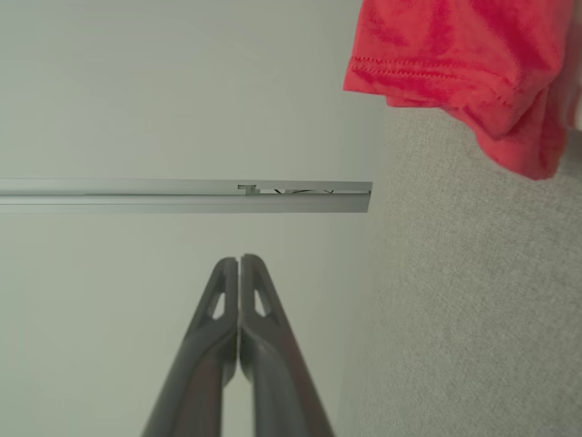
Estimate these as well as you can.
- What is the true 3D distance from the surface at (506, 148) to the surface at (329, 111) in m?
= 0.549
- Estimate the distance from the camera to the surface at (538, 366). Give it in m.
= 0.182
- What distance separates the surface at (538, 366) from the surface at (24, 392) in m?
= 1.033
- From where the camera stands, is the surface at (246, 10) or the surface at (506, 148) closer?
= surface at (506, 148)
- depth from camera for the surface at (519, 277)
Give it in m.
= 0.200
- Check: the surface at (329, 111) nearer than 0.3 m to camera? (yes/no)
= No
- What's the spatial distance between the surface at (334, 371) and the surface at (246, 10) in m?
= 0.762
- How far is the surface at (24, 392) from where the picture was taken in m?
= 0.810
